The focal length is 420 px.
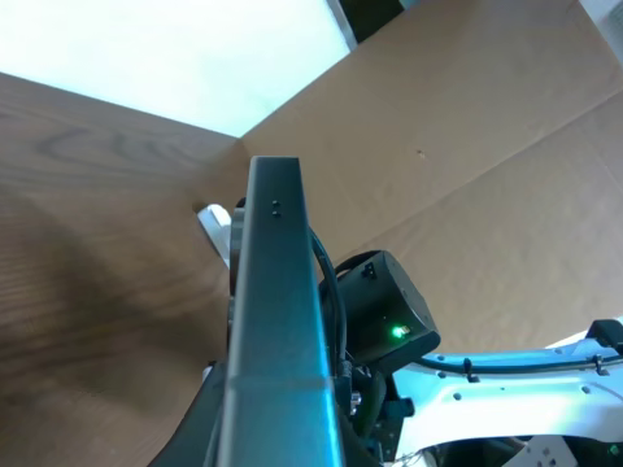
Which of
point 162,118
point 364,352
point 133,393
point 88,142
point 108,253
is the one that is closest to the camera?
point 364,352

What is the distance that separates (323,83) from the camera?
3.455 ft

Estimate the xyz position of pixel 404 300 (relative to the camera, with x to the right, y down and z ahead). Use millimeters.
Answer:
(53, 39, 249)

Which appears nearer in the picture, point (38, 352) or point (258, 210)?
point (258, 210)

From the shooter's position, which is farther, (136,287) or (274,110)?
(274,110)

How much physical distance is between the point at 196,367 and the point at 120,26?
0.45 m

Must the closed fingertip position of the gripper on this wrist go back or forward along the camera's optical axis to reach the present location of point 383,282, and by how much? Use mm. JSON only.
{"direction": "forward", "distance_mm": 160}

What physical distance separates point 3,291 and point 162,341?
181mm

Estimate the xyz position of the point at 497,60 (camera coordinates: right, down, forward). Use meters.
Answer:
(0.402, -0.376, 0.944)

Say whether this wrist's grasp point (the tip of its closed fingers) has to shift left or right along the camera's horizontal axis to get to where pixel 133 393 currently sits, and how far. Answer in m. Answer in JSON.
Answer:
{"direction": "left", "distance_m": 0.165}

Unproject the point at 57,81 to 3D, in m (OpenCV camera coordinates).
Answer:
(-0.347, -0.209, 0.547)

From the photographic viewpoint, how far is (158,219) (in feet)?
1.97

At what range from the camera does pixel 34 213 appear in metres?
0.41

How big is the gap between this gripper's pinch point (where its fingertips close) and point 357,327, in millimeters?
164

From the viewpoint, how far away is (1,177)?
0.39m

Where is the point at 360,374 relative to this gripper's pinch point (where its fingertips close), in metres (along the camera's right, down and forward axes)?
(0.038, 0.053, 0.167)

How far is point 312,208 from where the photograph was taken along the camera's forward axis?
1074 millimetres

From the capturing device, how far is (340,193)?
1054mm

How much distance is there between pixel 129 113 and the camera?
698 millimetres

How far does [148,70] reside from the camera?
651mm

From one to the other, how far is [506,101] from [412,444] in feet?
2.80

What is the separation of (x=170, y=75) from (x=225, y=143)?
0.35 metres

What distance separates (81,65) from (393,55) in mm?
705

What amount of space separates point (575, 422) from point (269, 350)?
0.34 m

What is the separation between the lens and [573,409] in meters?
0.31

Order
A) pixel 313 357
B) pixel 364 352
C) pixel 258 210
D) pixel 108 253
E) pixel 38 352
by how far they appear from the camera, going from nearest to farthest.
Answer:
pixel 313 357, pixel 258 210, pixel 364 352, pixel 38 352, pixel 108 253

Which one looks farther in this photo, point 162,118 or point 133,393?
point 162,118
